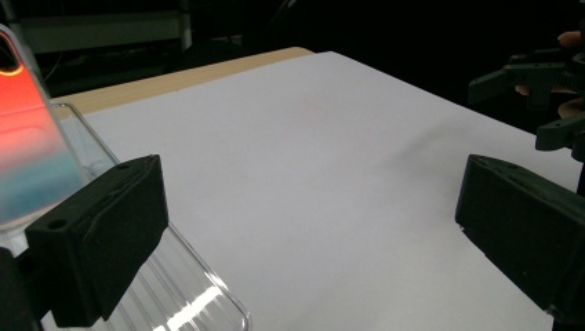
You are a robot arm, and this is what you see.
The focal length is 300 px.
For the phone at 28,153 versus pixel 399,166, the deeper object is pixel 399,166.
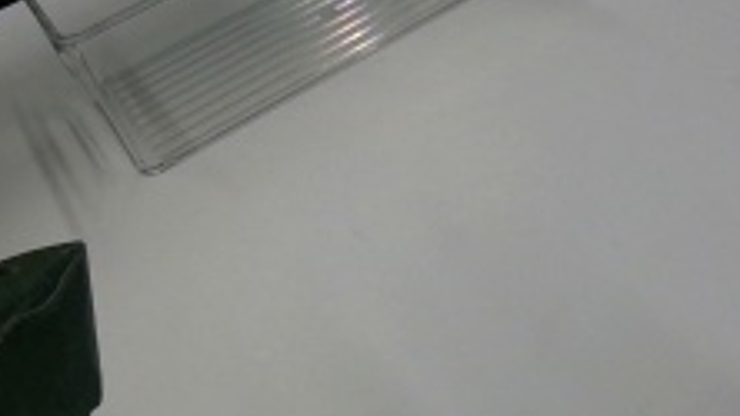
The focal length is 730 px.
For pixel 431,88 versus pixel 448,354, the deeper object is pixel 431,88.
